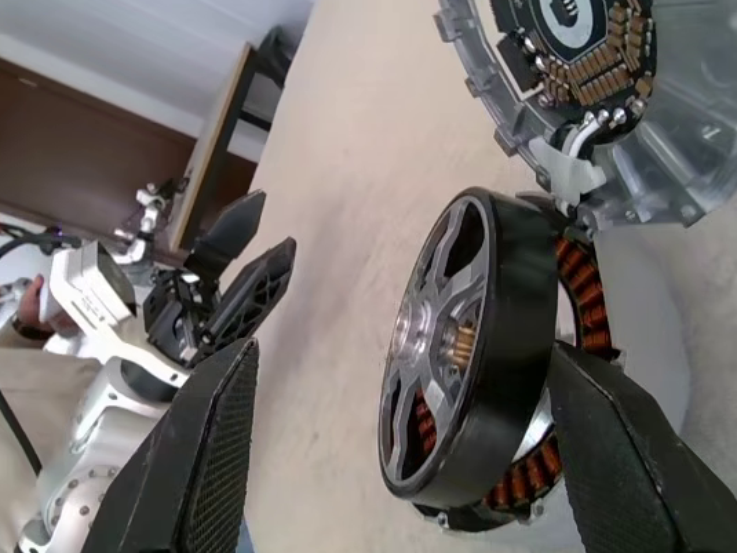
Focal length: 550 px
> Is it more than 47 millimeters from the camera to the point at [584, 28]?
Yes
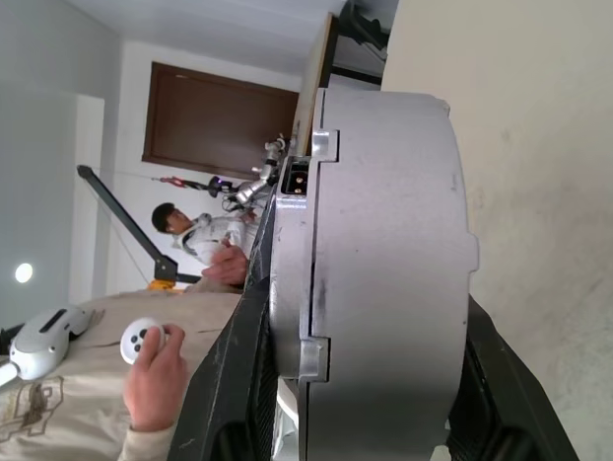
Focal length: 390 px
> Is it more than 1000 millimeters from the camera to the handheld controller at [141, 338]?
No
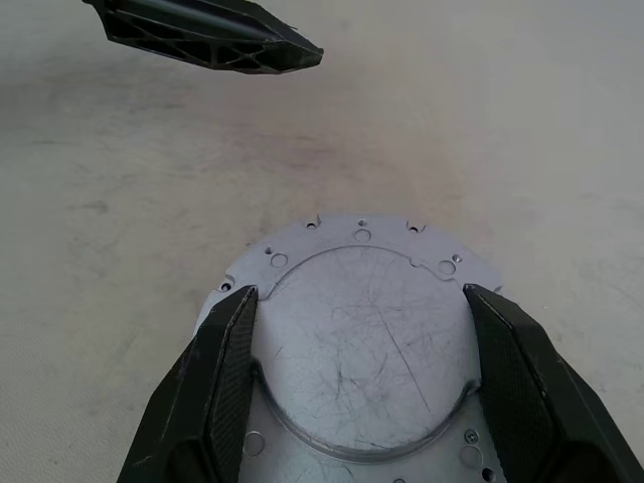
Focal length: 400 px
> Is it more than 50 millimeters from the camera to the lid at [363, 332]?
Yes
